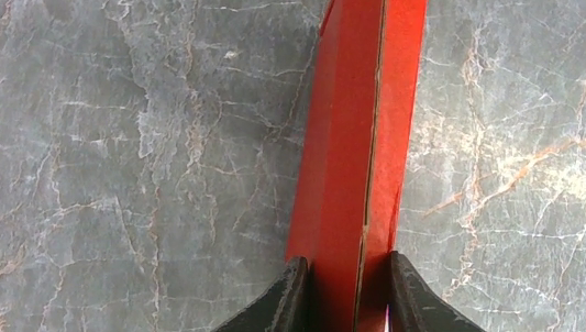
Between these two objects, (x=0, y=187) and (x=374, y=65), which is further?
(x=0, y=187)

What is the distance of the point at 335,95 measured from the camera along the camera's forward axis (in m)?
0.13

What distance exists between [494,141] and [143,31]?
165mm

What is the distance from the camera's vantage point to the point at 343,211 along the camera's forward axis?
124 mm

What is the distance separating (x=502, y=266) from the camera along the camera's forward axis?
212 mm

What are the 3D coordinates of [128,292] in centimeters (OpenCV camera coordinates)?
(-7.3, 5.7, 22.0)

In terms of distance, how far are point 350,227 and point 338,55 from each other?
0.05 meters

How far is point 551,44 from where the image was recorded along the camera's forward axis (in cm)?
21.4

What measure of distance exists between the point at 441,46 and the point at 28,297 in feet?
0.71

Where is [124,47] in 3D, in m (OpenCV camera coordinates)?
(-0.072, -0.051, 0.222)

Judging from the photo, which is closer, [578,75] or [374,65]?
[374,65]

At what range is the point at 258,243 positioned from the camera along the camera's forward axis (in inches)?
8.56

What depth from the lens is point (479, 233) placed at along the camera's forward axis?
0.699 ft

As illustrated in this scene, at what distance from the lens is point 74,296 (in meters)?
0.22

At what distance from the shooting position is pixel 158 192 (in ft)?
0.72

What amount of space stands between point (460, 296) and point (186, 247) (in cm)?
12.8

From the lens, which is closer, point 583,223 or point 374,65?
point 374,65

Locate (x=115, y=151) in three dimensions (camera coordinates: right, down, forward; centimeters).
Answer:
(-7.7, -0.6, 22.1)

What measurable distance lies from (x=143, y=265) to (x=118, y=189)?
0.04 metres

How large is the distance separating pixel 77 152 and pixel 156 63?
52 mm

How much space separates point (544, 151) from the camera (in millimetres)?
212
